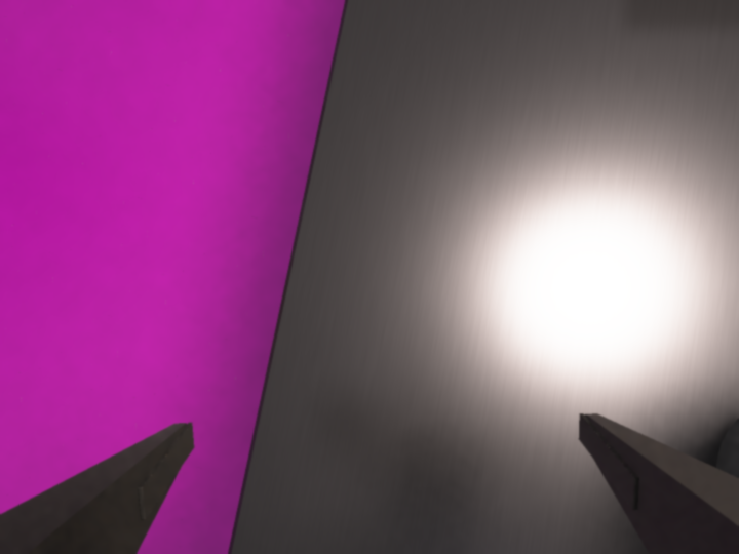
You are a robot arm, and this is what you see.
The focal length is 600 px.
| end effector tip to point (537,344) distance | 11 centimetres |
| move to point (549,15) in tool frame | Right 7 centimetres / up 12 centimetres / forward 13 centimetres |
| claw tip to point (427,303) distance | 10 centimetres |
